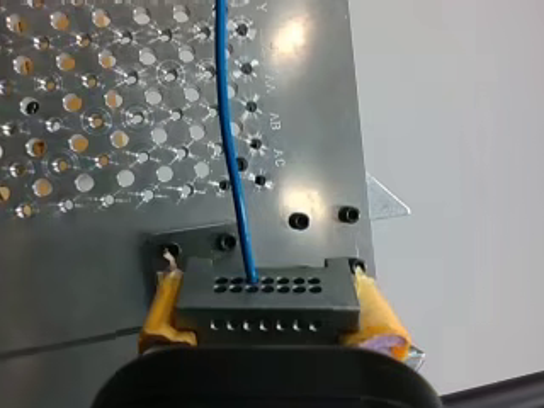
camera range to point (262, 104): 280 mm
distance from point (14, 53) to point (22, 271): 107 mm
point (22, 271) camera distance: 253 mm
